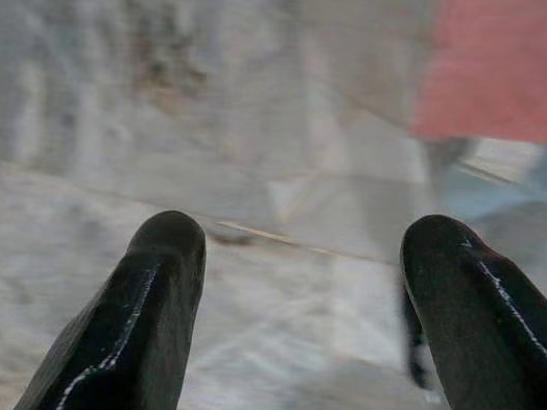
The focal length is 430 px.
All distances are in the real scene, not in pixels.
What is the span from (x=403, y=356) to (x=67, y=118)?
732 mm

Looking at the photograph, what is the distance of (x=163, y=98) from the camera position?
0.756m

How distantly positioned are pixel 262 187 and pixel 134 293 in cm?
61.8

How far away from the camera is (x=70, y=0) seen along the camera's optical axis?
0.816m

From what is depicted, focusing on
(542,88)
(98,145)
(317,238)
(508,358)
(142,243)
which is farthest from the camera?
(98,145)

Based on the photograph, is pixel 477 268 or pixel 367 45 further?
pixel 367 45

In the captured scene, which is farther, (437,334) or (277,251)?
(277,251)

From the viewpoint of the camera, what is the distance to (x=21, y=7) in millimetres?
838

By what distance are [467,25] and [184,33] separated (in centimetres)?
57.8

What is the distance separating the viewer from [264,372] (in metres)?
0.677

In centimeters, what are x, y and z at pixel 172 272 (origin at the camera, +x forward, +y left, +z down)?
(7.4, 1.7, 1.2)

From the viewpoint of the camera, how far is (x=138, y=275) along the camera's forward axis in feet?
0.231

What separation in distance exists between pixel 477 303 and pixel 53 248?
0.877 metres

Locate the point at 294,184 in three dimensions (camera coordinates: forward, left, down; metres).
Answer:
(0.670, -0.034, -0.033)

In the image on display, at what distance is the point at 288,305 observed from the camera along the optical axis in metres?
0.670

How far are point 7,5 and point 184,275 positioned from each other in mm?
1007

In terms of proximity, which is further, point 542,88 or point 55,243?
point 55,243

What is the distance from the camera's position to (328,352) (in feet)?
2.154

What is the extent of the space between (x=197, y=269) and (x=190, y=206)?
2.085ft

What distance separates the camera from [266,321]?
0.678 meters

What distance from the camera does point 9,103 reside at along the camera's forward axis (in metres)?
0.843

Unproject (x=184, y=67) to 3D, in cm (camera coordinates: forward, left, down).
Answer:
(74.4, 15.6, -24.2)

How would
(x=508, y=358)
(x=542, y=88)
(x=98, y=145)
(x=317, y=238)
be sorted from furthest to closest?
(x=98, y=145) > (x=317, y=238) > (x=542, y=88) > (x=508, y=358)
